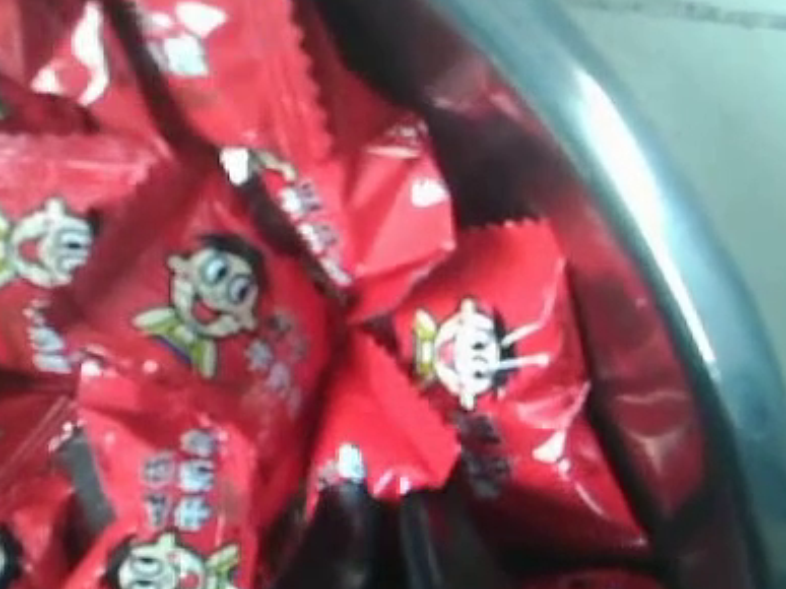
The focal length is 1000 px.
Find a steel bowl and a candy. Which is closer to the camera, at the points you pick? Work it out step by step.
Steel bowl: at (443, 17), depth ~ 9.5 cm
Candy: at (488, 342), depth ~ 11.9 cm
Depths: 9.5 < 11.9
Answer: steel bowl
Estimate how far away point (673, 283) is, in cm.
9.8
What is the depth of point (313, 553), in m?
0.096
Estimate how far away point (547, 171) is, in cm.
10.2
